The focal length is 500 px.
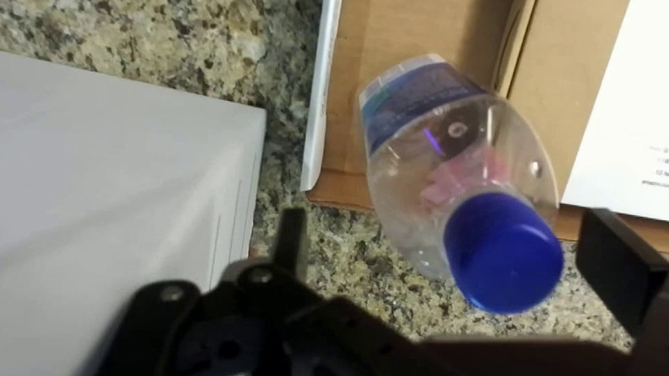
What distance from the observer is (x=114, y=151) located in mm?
188

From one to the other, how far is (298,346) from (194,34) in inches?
9.45

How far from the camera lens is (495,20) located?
0.283 meters

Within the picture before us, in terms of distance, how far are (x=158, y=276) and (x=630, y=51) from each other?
0.259 m

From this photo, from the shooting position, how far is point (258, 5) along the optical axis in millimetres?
284

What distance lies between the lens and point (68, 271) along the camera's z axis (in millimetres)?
116

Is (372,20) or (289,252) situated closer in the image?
(289,252)

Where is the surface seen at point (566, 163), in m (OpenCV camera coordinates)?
(0.133, -0.014, 0.285)

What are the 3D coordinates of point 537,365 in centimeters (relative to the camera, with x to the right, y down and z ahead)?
(3.6, 3.2, 8.9)

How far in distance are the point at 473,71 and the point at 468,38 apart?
0.76 inches

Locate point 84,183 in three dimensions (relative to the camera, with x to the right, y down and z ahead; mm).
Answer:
(-77, -2, 158)

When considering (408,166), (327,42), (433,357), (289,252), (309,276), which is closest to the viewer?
(433,357)

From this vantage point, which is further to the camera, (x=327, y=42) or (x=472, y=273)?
(x=327, y=42)

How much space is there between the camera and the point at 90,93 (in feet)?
0.831

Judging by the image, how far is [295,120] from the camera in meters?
0.309

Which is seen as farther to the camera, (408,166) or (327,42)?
(327,42)

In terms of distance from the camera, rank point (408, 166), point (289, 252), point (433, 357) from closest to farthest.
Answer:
point (433, 357)
point (289, 252)
point (408, 166)

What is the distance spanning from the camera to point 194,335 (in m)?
0.107

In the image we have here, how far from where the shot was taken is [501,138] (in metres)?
0.180

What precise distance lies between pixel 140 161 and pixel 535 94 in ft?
0.667

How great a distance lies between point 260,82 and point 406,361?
24.3 cm

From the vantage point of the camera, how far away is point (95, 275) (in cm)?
11.6

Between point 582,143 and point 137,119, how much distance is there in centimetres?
23.5
